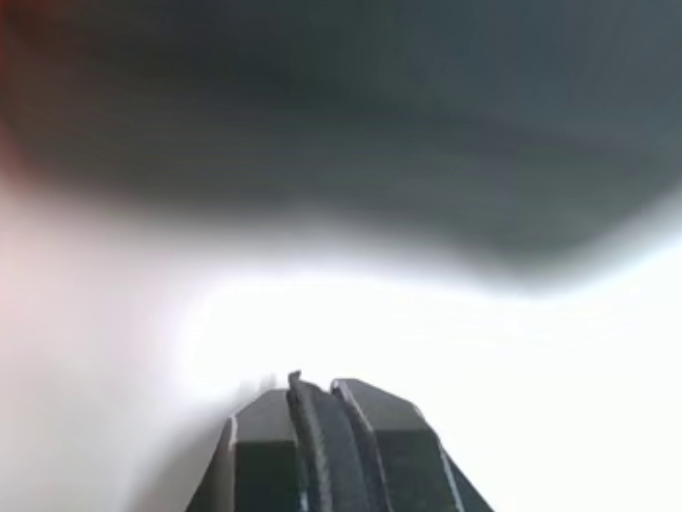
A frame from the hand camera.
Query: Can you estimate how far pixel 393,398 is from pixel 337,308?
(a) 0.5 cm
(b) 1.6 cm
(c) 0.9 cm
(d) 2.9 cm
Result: d
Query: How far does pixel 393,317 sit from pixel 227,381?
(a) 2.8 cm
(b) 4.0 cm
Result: a
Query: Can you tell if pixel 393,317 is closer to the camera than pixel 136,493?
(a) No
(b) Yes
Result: a
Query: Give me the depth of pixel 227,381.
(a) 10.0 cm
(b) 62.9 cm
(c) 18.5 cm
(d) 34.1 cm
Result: a
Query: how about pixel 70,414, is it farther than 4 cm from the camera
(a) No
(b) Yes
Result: b
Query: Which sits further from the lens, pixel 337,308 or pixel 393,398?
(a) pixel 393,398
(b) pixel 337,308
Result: b
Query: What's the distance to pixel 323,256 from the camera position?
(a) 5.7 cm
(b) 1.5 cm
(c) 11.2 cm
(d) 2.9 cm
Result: c
